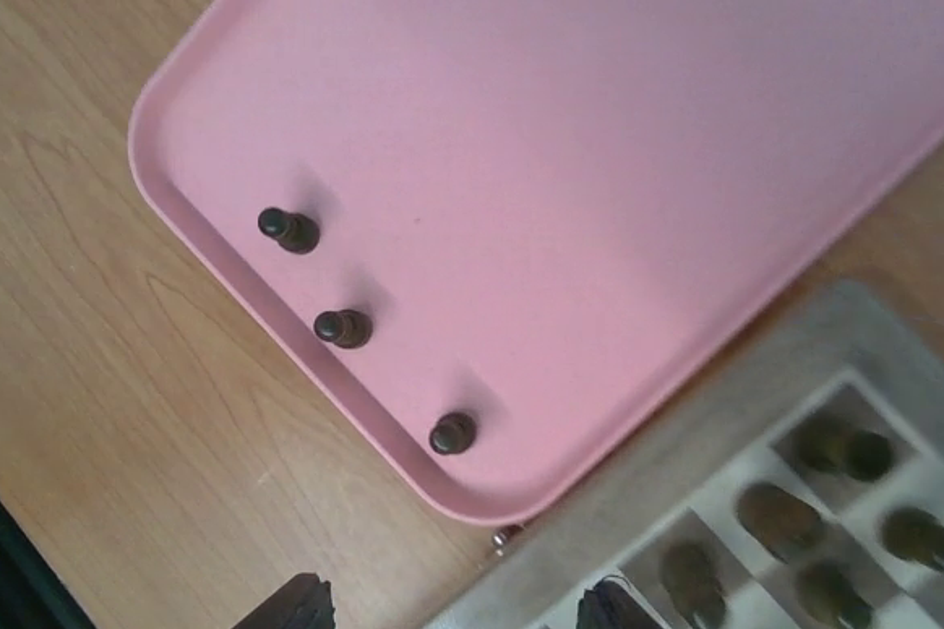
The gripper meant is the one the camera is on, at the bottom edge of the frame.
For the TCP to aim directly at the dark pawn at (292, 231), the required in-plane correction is 0.062 m left and 0.024 m up.
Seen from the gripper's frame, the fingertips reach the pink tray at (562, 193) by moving 0.035 m right, 0.036 m up and 0.164 m forward.
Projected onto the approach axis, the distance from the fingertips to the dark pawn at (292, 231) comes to 0.158 m.
